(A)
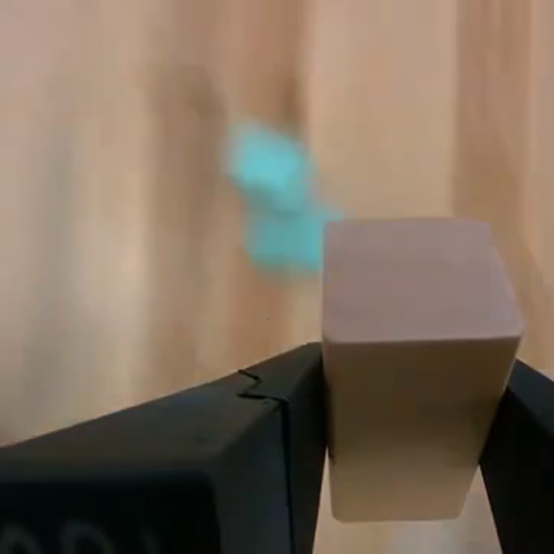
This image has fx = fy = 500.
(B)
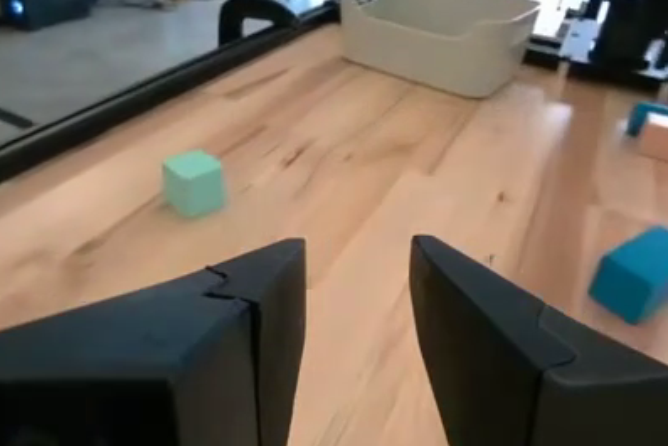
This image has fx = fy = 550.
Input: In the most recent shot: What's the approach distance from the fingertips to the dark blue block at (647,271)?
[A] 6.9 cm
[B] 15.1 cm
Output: [B] 15.1 cm
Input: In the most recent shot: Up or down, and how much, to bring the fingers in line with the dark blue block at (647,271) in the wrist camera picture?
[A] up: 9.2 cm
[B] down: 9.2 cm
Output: [B] down: 9.2 cm
